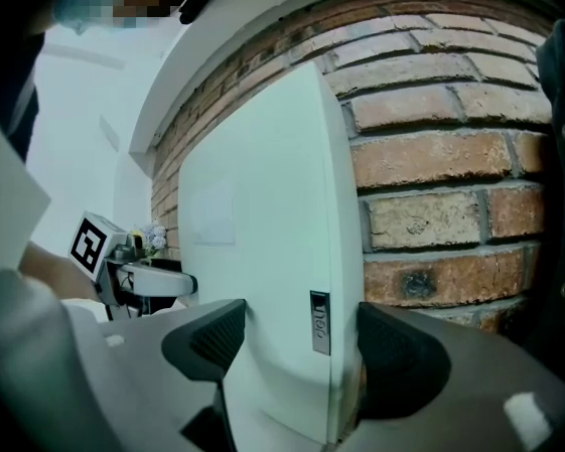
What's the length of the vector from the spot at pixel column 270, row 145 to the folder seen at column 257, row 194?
3.2 centimetres
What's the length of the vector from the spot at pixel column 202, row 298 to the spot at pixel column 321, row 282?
12.9 centimetres
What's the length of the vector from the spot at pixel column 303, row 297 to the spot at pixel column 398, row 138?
16.1 centimetres
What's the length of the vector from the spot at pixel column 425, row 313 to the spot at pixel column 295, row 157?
17.8 centimetres
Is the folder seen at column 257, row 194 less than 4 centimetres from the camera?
no
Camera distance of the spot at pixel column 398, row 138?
11.0 centimetres
